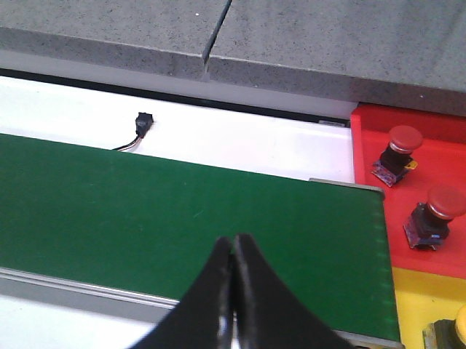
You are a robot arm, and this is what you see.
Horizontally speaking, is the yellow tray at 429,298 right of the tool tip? yes
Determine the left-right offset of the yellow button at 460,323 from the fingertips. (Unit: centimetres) Roughly 17.8 centimetres to the right for the yellow button at 460,323.
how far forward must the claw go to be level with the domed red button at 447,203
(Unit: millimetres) Approx. 226 millimetres.
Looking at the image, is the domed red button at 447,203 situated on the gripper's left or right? From what I can see, right.
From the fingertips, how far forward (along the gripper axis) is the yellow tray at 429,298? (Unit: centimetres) 20.4 centimetres.
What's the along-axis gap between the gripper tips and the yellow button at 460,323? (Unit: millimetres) The yellow button at 460,323: 126 millimetres.
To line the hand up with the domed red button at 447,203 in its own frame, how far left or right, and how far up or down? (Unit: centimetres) The alignment correction needed for the domed red button at 447,203 in the gripper's own frame is 20.9 centimetres to the right and 8.9 centimetres down.
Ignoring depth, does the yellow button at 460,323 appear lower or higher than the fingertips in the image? The yellow button at 460,323 is lower in the image.
